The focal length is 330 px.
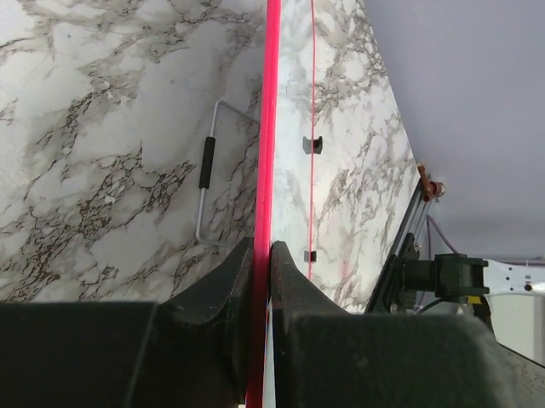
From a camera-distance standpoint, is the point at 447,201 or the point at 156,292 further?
the point at 447,201

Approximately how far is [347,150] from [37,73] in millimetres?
442

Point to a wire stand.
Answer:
(207,174)

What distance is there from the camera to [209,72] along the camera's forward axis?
0.35 m

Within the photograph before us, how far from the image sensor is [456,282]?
0.58 m

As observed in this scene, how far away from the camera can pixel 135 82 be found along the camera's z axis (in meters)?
0.29

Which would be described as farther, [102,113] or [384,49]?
[384,49]

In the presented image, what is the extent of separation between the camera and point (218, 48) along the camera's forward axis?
1.198 ft

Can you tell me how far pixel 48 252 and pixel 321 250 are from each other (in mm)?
341

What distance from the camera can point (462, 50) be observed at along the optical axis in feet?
2.14

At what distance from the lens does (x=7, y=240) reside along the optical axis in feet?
0.71

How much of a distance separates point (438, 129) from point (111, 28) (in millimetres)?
717

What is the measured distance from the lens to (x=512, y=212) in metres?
0.81

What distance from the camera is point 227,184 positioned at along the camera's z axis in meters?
0.36

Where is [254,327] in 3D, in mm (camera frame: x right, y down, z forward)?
(-7, 43, 119)

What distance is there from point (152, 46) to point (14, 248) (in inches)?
8.09

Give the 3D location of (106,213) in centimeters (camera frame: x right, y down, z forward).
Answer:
(-13.5, 0.5, 26.5)

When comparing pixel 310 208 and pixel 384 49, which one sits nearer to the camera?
pixel 310 208
